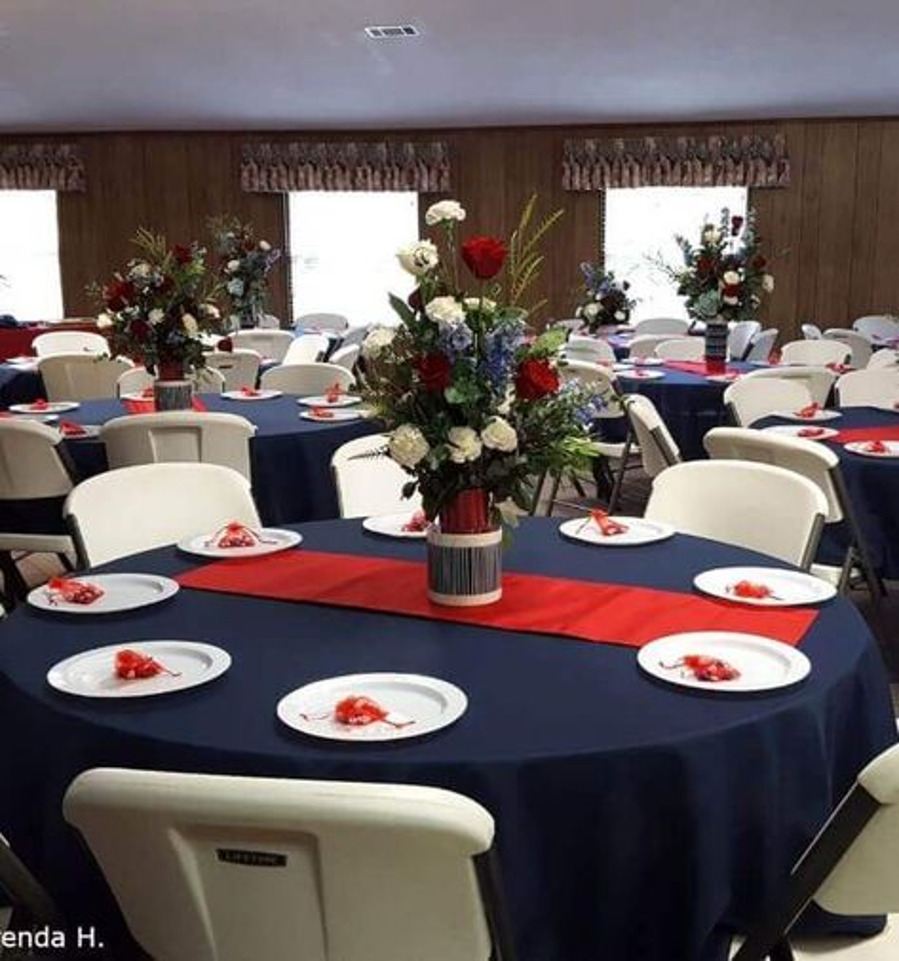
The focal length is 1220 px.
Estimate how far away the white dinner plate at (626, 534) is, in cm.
274.2
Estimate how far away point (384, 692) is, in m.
1.77
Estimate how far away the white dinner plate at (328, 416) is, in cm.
462.3
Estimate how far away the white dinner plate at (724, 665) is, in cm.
192.6
